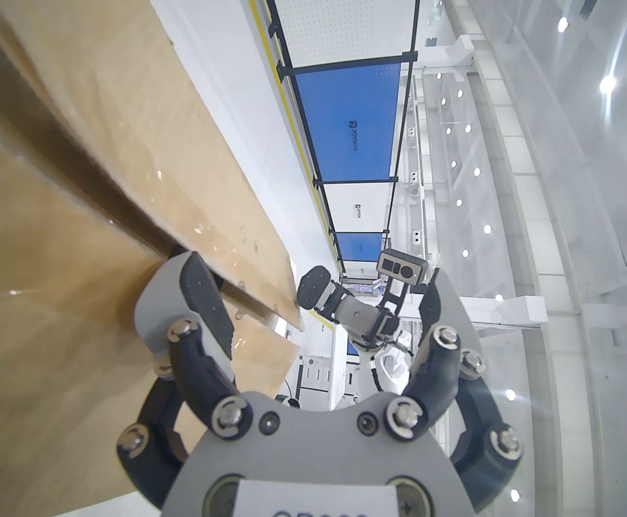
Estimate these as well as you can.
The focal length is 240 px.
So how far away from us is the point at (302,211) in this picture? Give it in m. It's about 2.886 m away.
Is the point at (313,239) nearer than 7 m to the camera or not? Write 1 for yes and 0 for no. 1
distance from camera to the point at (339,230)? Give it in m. I'd say 4.333 m.
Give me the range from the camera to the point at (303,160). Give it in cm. About 274.2 cm.
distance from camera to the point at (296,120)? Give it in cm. 243.1 cm.
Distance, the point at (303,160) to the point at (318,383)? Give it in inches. It comes to 106.4 in.
